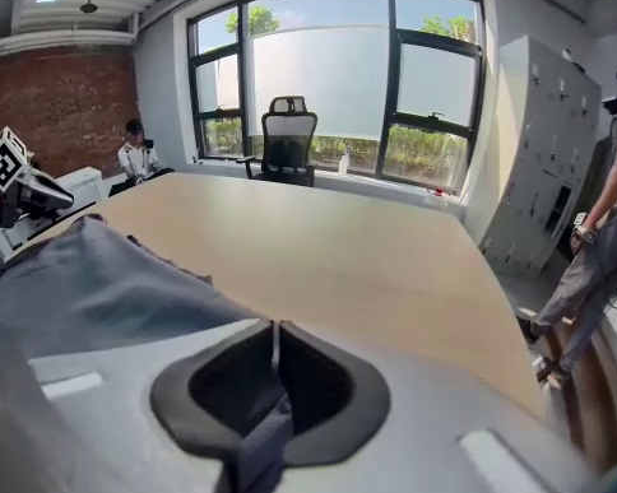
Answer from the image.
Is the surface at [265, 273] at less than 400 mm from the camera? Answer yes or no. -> Yes.
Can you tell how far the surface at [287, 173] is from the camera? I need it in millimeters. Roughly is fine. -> 1714 mm.
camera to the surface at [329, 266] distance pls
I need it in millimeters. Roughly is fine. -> 269 mm.
